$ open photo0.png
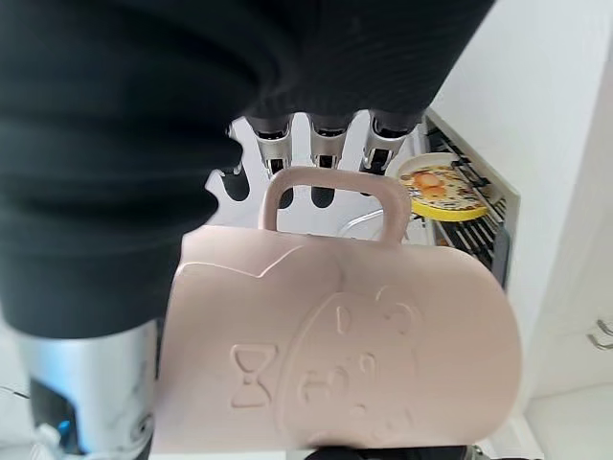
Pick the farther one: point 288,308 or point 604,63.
point 604,63

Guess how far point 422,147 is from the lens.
roughly 0.697 metres

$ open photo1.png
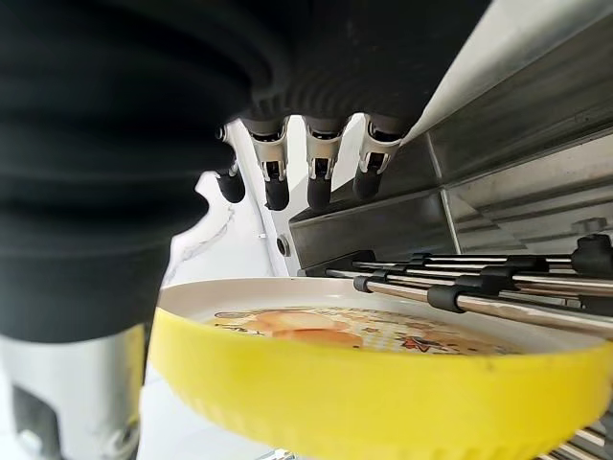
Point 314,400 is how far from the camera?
roughly 0.088 metres

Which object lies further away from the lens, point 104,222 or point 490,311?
point 490,311

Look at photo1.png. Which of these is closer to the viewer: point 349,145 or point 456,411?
point 456,411

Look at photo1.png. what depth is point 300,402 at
roughly 0.090 metres

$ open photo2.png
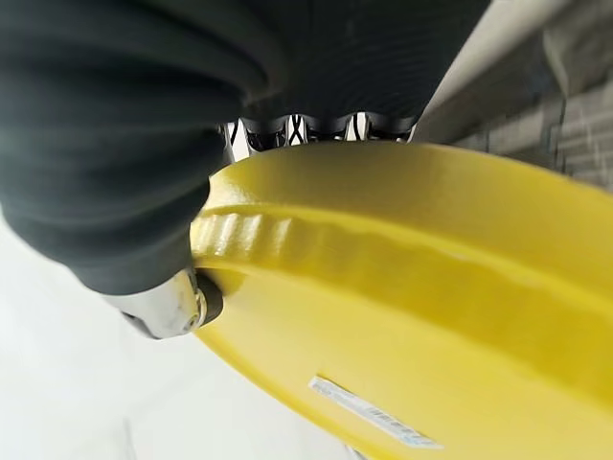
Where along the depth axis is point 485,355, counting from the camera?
roughly 0.061 metres

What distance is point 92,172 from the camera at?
roughly 0.045 metres

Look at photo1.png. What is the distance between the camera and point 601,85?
roughly 0.142 metres

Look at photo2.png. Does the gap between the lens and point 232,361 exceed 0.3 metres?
nope

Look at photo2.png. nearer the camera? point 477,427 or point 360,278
point 360,278

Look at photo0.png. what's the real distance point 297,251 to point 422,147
roughly 0.690 metres

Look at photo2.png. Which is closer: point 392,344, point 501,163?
point 501,163

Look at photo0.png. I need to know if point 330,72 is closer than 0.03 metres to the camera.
nope

